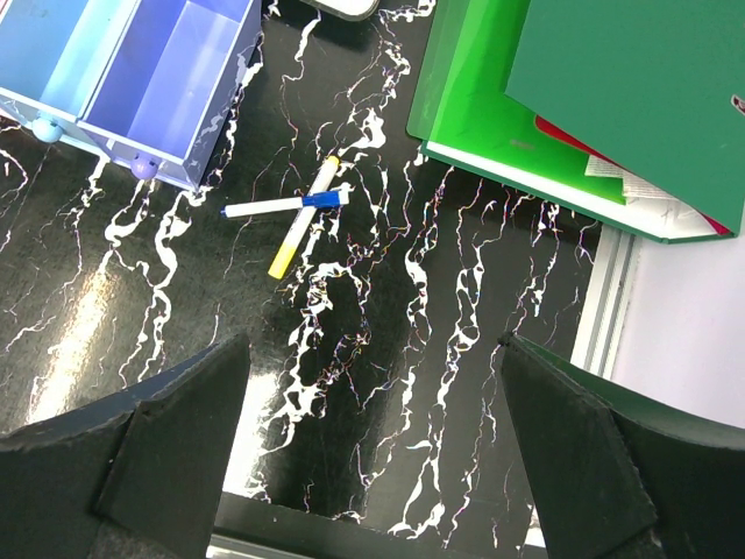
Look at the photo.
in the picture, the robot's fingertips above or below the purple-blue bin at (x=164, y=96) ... below
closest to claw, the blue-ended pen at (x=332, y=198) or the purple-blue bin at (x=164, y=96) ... the blue-ended pen
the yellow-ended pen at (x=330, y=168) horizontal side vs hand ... left
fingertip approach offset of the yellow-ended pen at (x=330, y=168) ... 27.2cm
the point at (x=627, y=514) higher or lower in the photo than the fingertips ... lower
